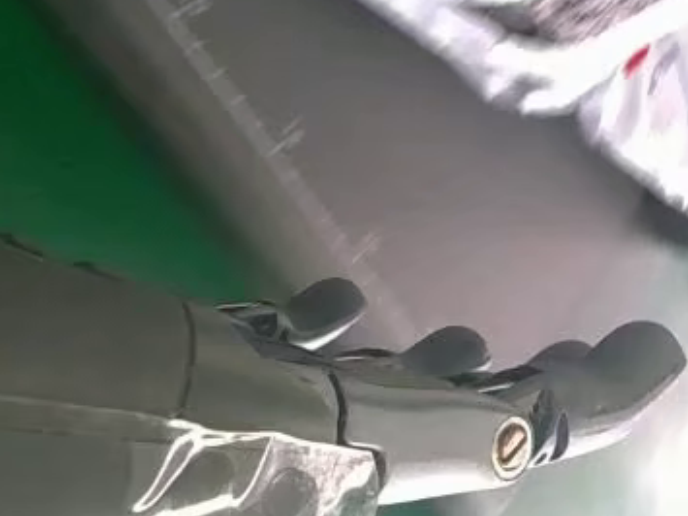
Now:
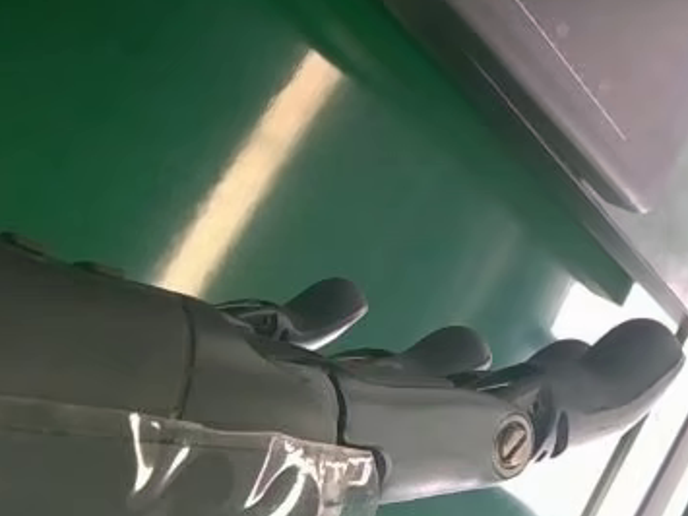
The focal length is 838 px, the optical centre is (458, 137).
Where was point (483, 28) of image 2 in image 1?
[248, 225]
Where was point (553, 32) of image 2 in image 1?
[359, 248]
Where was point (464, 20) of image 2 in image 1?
[220, 210]
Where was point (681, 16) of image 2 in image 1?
[555, 262]
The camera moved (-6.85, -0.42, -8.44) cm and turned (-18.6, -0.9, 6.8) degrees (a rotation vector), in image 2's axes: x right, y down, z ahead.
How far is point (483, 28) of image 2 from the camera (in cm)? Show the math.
In image 1: (248, 225)
Lens distortion: small
Without the rotation = (248, 225) rotated by (18.6, 0.9, -6.8) degrees = (255, -25)
Shift in x = 255 - 483 = -228 px
Pixels from centre = 255 - 458 = -203 px
Depth = (focal length × move right - pixels from centre × move ahead) / shift = (838 × (-6.85) - (-203) × (-8.44)) / (-228) = (-5740.3 - 1713.32) / (-228) = -7453.62 / (-228) = 32.7 cm
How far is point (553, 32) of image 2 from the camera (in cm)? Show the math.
In image 1: (359, 248)
Lens distortion: small
Without the rotation = (359, 248) rotated by (18.6, 0.9, -6.8) degrees = (369, -16)
Shift in x = 369 - 553 = -184 px
Pixels from centre = 369 - 458 = -89 px
Depth = (focal length × move right - pixels from centre × move ahead) / shift = (838 × (-6.85) - (-89) × (-8.44)) / (-184) = (-5740.3 - 751.16) / (-184) = -6491.46 / (-184) = 35.3 cm
